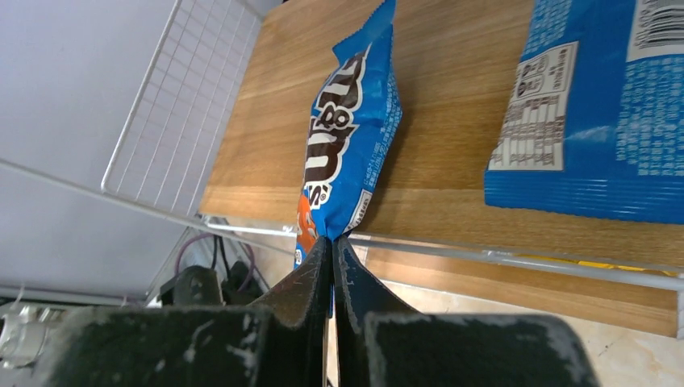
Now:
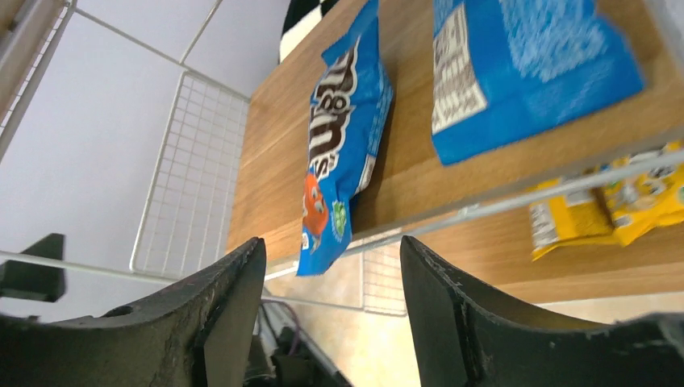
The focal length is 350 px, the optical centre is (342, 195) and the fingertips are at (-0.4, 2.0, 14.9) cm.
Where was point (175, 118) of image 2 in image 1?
[176, 21]
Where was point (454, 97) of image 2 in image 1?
[529, 145]
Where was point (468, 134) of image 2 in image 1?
[529, 186]
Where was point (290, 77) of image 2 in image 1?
[321, 14]
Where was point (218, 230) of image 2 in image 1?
[203, 161]
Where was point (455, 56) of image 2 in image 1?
[547, 100]
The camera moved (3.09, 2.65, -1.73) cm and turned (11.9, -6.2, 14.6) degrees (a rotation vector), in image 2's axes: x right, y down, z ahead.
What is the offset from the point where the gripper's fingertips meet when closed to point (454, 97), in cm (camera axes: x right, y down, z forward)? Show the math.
Same point in image 1: (529, 145)
Lens distortion: small
Corrected for the turn = (529, 145) rotated by (-11.9, 6.2, -14.6) degrees = (565, 164)
Disparity in x = 565 - 454 = 111 px
Pixels from centre = 565 - 342 = 223 px
Depth = (focal length * move right - pixels from centre * move ahead) / disparity = (350 * 3.09 - 223 * (-1.73)) / 111 = (1081.5 - (-385.79)) / 111 = 1467.29 / 111 = 13.2 cm
Right of the camera = (x - centre x) * depth / focal length = (454 - 342) * 13.2 / 350 = 4.2 cm
Down from the camera = (y - centre y) * depth / focal length = (97 - 195) * 13.2 / 350 = -3.7 cm
From the fingertips = (right, down, depth) - fingertips = (4.2, -3.7, 13.2) - (-0.4, 2.0, 14.9) = (4.6, -5.7, -1.7) cm
Between the fingers? no
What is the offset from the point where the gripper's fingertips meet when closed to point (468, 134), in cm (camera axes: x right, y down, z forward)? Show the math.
Same point in image 1: (529, 186)
Lens distortion: small
Corrected for the turn = (529, 186) rotated by (-11.9, 6.2, -14.6) degrees = (581, 205)
Disparity in x = 581 - 468 = 113 px
Pixels from centre = 581 - 342 = 239 px
Depth = (focal length * move right - pixels from centre * move ahead) / disparity = (350 * 3.09 - 239 * (-1.73)) / 113 = (1081.5 - (-413.47)) / 113 = 1494.97 / 113 = 13.2 cm
Right of the camera = (x - centre x) * depth / focal length = (468 - 342) * 13.2 / 350 = 4.8 cm
Down from the camera = (y - centre y) * depth / focal length = (134 - 195) * 13.2 / 350 = -2.3 cm
From the fingertips = (right, down, depth) - fingertips = (4.8, -2.3, 13.2) - (-0.4, 2.0, 14.9) = (5.2, -4.3, -1.7) cm
Between the fingers? no
